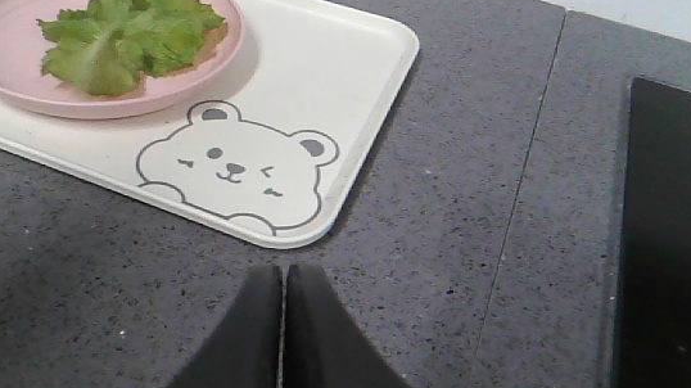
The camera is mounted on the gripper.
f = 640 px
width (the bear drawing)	10.4cm
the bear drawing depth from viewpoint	38.8cm
